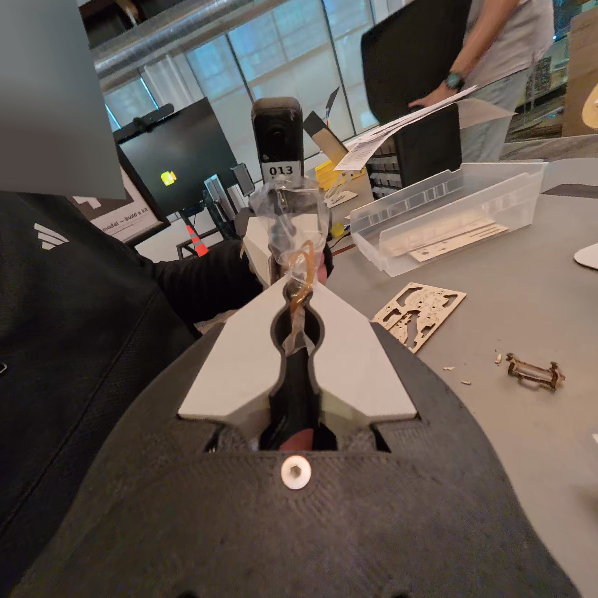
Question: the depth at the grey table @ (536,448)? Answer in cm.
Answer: Approximately 20 centimeters

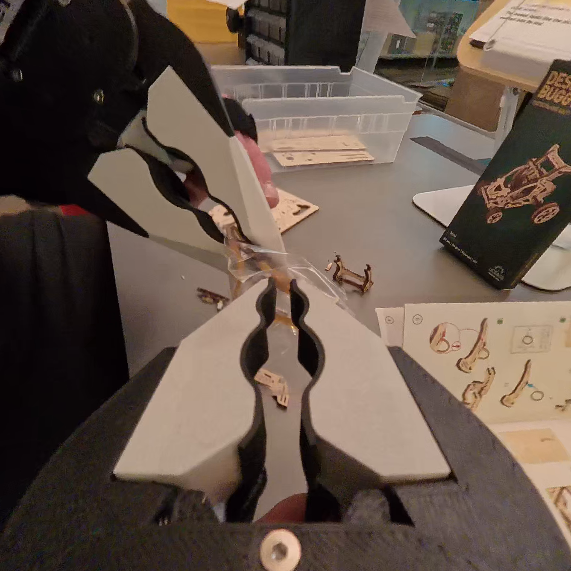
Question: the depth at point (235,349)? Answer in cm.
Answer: Approximately 9 centimeters

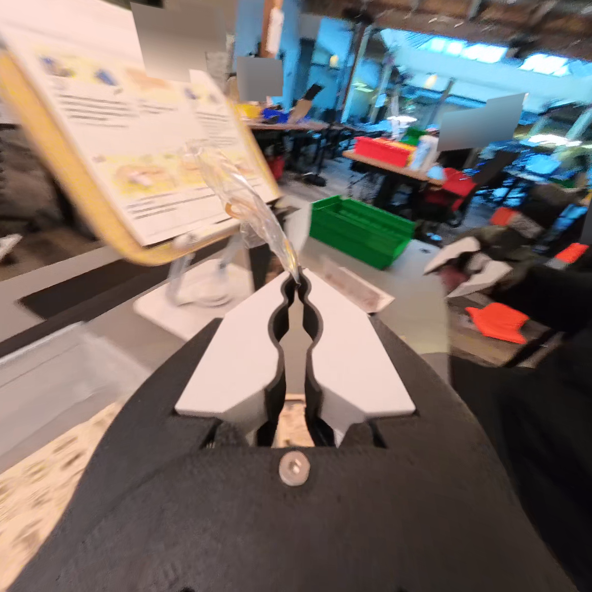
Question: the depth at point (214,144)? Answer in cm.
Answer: Approximately 40 centimeters

